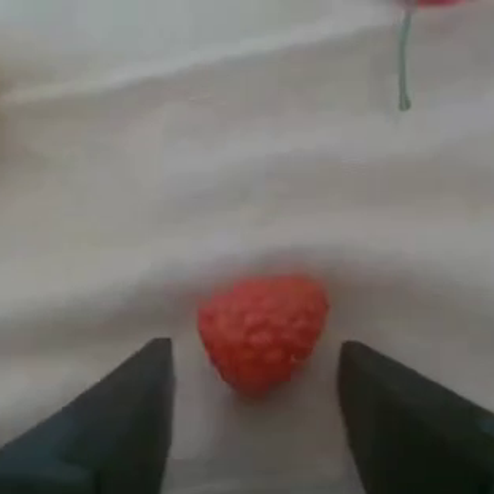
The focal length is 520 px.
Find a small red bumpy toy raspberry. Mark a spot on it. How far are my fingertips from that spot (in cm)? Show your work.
Where the fingertips would meet: pixel (261, 373), depth: about 10.9 cm
Small red bumpy toy raspberry: pixel (262, 318), depth: about 10.2 cm
Ahead = object depth - fingertip depth = 10.2 - 10.9 = -0.7 cm
Right of the fingertips: about 0.0 cm
Down from the fingertips: about -1.2 cm
Straight-line distance = sqrt(ahead^2 + right^2 + down^2) = sqrt((-0.7)^2 + 0.0^2 + (-1.2)^2) = 1.4 cm
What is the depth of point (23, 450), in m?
0.06
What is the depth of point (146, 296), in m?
0.12
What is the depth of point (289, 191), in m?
0.12
